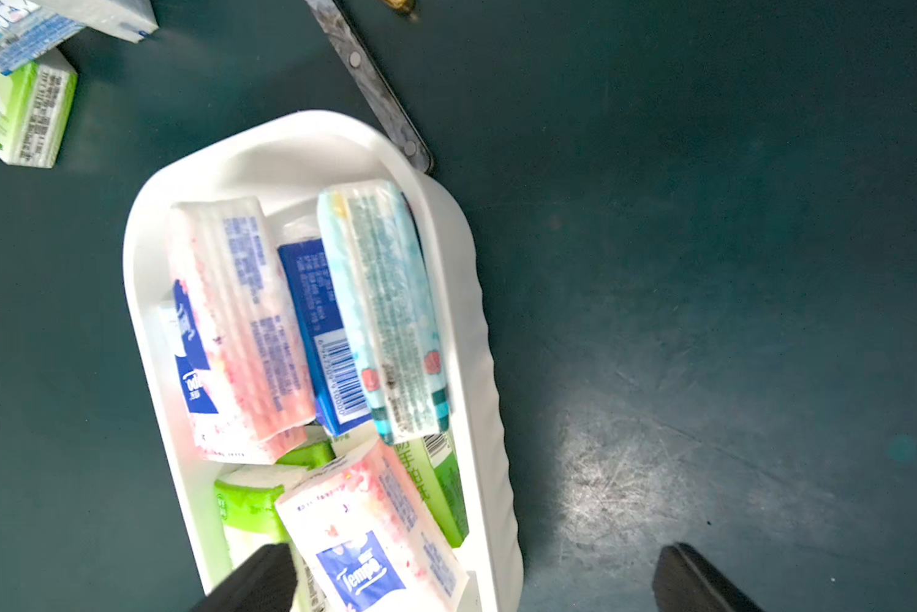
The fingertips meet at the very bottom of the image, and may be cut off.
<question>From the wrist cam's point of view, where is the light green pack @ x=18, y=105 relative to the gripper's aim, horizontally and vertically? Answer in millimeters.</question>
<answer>left 293 / up 95</answer>
